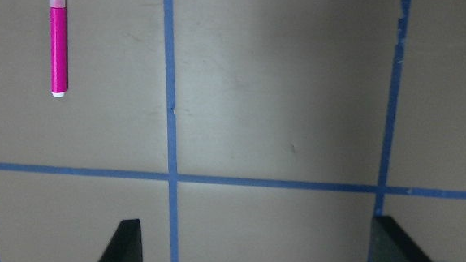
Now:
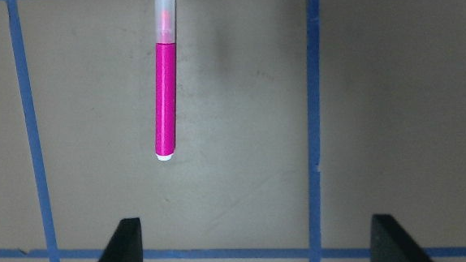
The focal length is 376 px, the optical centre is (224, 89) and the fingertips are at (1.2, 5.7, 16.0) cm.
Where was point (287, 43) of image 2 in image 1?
[150, 14]
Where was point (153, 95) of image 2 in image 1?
[48, 47]
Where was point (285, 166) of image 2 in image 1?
[150, 107]
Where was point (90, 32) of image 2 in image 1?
out of view
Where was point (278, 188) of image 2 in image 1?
[145, 124]
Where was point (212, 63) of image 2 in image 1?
[94, 25]
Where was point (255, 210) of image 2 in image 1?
[128, 140]
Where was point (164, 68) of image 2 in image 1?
[56, 26]
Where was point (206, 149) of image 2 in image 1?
[91, 90]
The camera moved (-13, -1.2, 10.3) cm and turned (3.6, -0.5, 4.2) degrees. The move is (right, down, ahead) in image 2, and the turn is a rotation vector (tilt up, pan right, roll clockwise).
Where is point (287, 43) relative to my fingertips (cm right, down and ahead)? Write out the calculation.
In image 1: (150, 14)
Lens distortion: small
Without the rotation = (150, 14) rotated by (-3.6, 0.5, -4.2) degrees = (150, 44)
Parallax in x = 150 - 287 = -137 px
Pixels from centre = 150 - 224 = -74 px
Depth = (focal length * move right - pixels from centre * move ahead) / parallax = (376 * (-13) - (-74) * 10.3) / (-137) = (-4888 - (-762.2)) / (-137) = -4125.8 / (-137) = 30.1 cm
Right of the camera = (x - centre x) * depth / focal length = (287 - 224) * 30.1 / 376 = 5.0 cm
Down from the camera = (y - centre y) * depth / focal length = (43 - 89) * 30.1 / 376 = -3.7 cm
From the fingertips = (right, down, depth) - fingertips = (5.0, -3.7, 30.1) - (1.2, 5.7, 16.0) = (3.8, -9.4, 14.1) cm
Between the fingers? no
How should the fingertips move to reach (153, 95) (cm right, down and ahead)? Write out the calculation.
In image 1: (48, 47)
Lens distortion: small
Without the rotation = (48, 47) rotated by (-3.6, 0.5, -4.2) degrees = (51, 84)
Parallax in x = 51 - 153 = -102 px
Pixels from centre = 51 - 224 = -173 px
Depth = (focal length * move right - pixels from centre * move ahead) / parallax = (376 * (-13) - (-173) * 10.3) / (-102) = (-4888 - (-1781.9)) / (-102) = -3106.1 / (-102) = 30.5 cm
Right of the camera = (x - centre x) * depth / focal length = (153 - 224) * 30.5 / 376 = -5.8 cm
Down from the camera = (y - centre y) * depth / focal length = (95 - 89) * 30.5 / 376 = 0.5 cm
From the fingertips = (right, down, depth) - fingertips = (-5.8, 0.5, 30.5) - (1.2, 5.7, 16.0) = (-7.0, -5.2, 14.5) cm
Between the fingers? no
